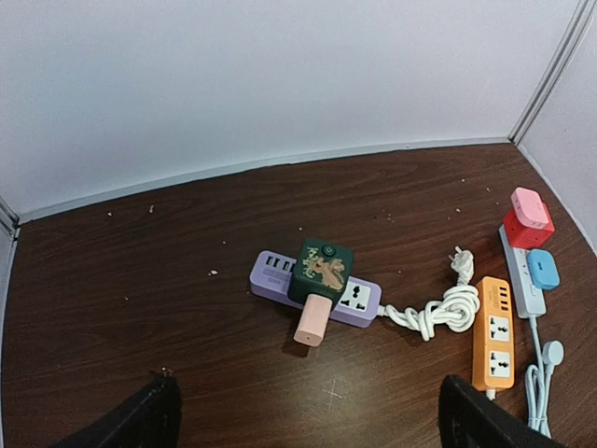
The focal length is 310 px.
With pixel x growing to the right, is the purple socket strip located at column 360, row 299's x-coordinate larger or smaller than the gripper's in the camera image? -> Larger.
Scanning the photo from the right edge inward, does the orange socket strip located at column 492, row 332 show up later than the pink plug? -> No.
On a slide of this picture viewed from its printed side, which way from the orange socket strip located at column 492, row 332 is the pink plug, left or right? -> Left.
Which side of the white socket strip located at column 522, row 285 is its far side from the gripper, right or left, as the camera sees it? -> Right.
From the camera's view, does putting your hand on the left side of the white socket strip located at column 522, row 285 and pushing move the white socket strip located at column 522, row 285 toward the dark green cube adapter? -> No.
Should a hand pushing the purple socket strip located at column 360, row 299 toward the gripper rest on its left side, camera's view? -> No.
